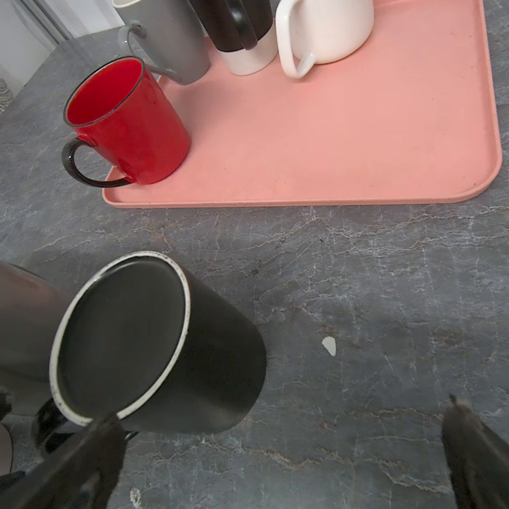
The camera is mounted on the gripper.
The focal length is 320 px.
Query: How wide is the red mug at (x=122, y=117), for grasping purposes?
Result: roughly 11.0 centimetres
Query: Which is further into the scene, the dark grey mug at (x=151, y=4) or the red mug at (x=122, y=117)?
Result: the dark grey mug
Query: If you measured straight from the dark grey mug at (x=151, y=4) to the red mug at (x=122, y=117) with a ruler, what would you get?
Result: roughly 14.2 centimetres
